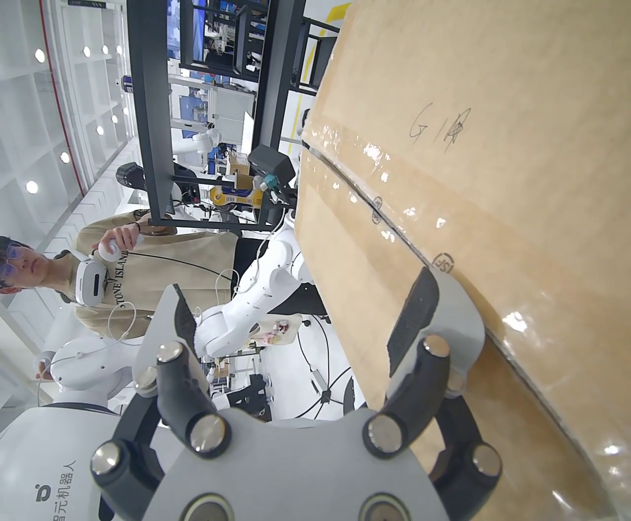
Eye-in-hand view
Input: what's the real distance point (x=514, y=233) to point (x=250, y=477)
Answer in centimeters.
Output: around 10.5 cm
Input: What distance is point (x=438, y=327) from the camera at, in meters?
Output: around 0.077 m
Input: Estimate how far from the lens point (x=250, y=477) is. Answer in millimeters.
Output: around 47 mm
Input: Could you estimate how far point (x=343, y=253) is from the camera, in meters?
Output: around 0.198 m
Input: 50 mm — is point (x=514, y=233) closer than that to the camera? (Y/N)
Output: N
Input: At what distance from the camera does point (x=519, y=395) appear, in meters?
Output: around 0.074 m
